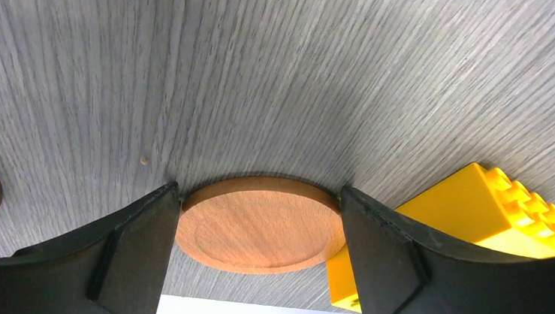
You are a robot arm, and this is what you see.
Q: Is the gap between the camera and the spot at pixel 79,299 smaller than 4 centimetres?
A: No.
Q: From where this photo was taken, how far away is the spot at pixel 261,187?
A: I'd estimate 14.0 centimetres.
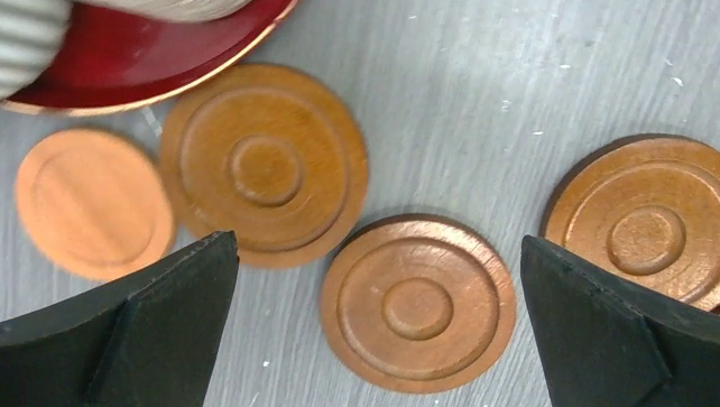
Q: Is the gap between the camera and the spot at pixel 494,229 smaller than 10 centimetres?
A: No.
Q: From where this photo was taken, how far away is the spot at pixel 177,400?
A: I'd estimate 11.2 centimetres.
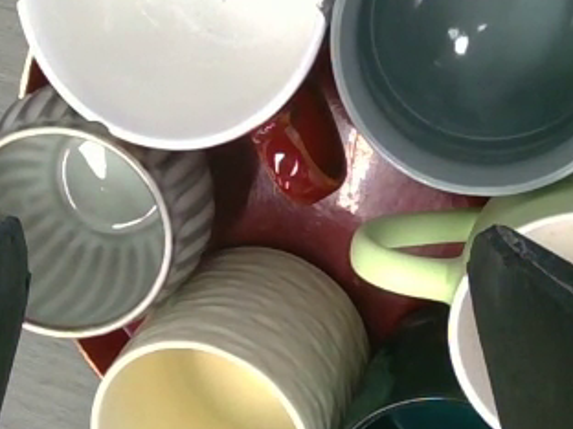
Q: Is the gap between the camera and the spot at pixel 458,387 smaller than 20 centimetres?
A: No.
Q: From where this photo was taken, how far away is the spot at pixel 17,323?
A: I'd estimate 14.5 centimetres.
